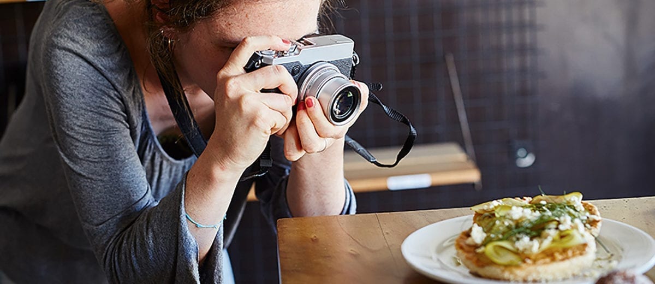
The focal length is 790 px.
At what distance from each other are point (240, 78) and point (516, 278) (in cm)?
38

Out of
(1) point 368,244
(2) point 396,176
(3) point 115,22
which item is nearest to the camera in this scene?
(1) point 368,244

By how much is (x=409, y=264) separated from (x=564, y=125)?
69.0 inches

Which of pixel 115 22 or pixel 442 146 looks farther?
pixel 442 146

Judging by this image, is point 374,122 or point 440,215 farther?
point 374,122

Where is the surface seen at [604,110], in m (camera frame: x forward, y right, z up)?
(2.36, 0.83, 0.10)

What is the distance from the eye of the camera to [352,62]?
1.02 m

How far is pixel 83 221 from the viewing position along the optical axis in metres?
1.03

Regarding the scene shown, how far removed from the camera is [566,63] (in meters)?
2.32

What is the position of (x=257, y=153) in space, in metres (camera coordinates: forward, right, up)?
(0.90, -0.08, -0.01)

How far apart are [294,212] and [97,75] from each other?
0.35m

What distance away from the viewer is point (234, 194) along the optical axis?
4.27 ft

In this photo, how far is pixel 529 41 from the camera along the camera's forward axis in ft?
7.53

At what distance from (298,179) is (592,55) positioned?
147cm

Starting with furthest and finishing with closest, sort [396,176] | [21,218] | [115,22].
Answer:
1. [396,176]
2. [21,218]
3. [115,22]

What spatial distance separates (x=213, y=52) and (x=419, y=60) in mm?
1419

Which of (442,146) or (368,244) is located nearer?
(368,244)

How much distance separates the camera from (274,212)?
1.24m

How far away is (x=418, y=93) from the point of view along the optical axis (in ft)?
7.60

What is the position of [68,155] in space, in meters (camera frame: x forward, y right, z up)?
(1.02, -0.34, -0.02)

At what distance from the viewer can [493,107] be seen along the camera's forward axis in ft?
7.65

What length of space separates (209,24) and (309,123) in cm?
17

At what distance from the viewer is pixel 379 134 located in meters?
2.33
